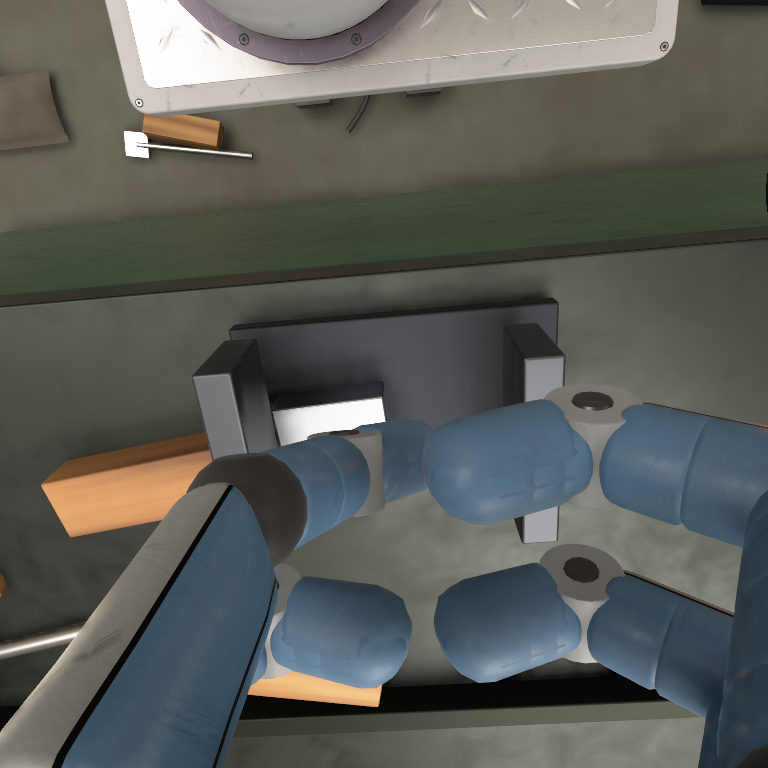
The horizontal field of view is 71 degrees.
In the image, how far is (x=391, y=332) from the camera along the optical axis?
358mm

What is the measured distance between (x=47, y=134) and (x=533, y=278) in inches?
46.18

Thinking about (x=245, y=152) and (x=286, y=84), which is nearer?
(x=286, y=84)

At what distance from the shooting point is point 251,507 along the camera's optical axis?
74 mm

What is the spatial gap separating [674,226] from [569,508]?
0.790 feet

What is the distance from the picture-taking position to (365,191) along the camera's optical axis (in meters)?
1.154

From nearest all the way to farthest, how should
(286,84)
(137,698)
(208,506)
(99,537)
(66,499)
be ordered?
(137,698)
(208,506)
(286,84)
(66,499)
(99,537)

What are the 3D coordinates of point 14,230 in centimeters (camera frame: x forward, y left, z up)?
(119.9, 82.7, 34.3)

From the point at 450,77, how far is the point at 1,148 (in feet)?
3.885

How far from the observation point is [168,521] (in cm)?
7.0

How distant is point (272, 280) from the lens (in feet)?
1.223

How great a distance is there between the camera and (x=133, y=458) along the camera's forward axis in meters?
0.396

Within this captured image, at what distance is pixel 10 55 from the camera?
106.7 centimetres

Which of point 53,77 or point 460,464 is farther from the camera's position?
point 53,77

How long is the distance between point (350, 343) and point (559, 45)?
0.748 ft

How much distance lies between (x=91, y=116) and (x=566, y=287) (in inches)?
45.19

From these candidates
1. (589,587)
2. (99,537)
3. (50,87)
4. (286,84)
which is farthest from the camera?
(50,87)

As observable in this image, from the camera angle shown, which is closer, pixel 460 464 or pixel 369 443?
pixel 460 464

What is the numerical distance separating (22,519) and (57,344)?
168 millimetres

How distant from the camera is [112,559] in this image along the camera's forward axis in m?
0.463

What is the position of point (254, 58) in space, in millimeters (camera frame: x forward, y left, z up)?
(339, 82, 206)

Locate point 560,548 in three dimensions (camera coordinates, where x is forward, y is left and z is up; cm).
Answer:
(11.2, -3.7, -3.4)

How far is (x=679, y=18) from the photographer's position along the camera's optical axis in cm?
102.4
